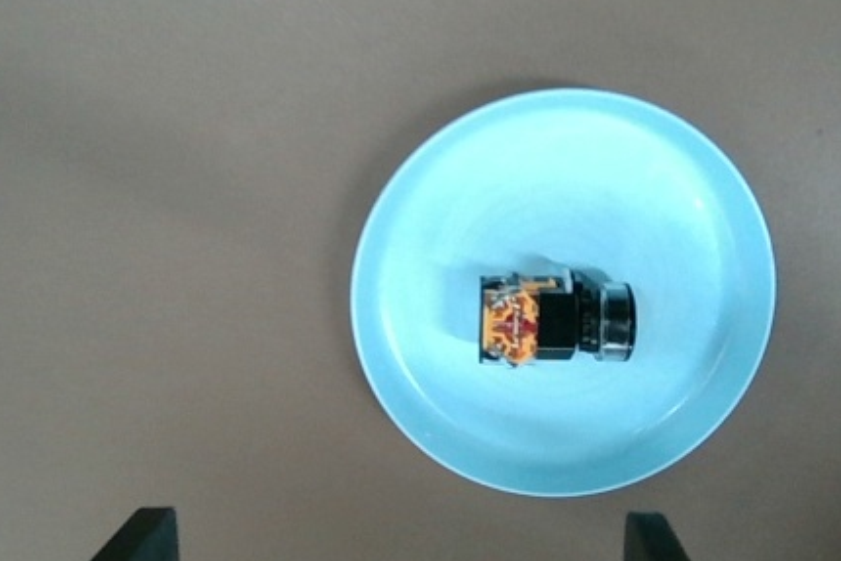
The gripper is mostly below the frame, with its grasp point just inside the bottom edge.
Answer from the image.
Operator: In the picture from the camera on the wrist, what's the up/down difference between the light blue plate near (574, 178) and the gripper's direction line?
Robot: Up 8.6 cm
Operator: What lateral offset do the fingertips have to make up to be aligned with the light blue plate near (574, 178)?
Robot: Right 6.5 cm
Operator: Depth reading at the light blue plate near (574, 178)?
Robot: 33.4 cm
